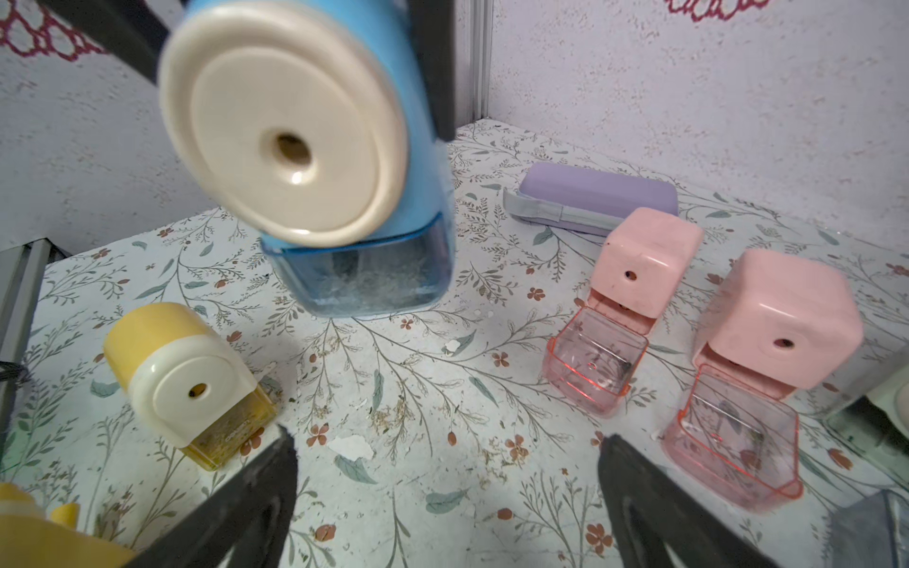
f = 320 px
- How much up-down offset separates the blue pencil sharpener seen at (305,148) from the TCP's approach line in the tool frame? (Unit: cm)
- 8.0 cm up
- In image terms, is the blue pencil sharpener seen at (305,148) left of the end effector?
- Yes
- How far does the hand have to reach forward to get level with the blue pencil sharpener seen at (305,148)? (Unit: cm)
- About 1.5 cm
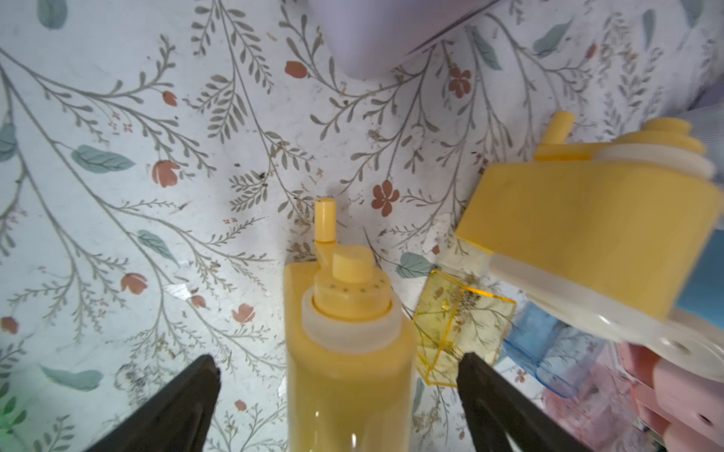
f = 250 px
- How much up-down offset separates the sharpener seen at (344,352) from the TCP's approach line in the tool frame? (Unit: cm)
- 2.3 cm up
